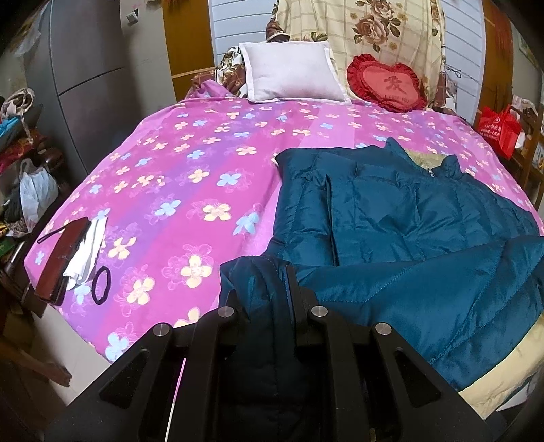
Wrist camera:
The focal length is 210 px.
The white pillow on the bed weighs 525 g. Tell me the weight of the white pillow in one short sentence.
The white pillow weighs 525 g.
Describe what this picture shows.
A bed with a pink flowered sheet has dark teal clothing laid out on it, with cushions at the far end and black gripper parts in the foreground.
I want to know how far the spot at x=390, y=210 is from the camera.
20.1 cm.
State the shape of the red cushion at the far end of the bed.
Roughly round, with ruffled edges
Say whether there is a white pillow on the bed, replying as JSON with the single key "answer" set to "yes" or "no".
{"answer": "yes"}
